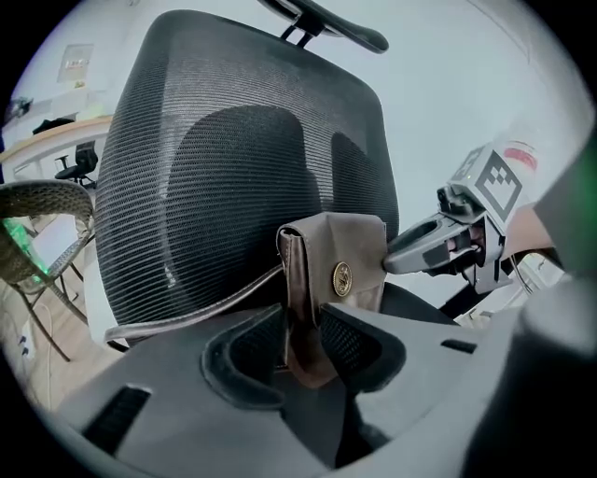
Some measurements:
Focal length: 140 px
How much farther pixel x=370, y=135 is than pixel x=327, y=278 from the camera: thirteen centimetres.
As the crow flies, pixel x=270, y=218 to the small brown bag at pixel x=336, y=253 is seven centimetres.
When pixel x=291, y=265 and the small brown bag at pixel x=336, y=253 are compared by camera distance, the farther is the small brown bag at pixel x=336, y=253.
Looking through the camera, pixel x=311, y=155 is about fifteen centimetres away.
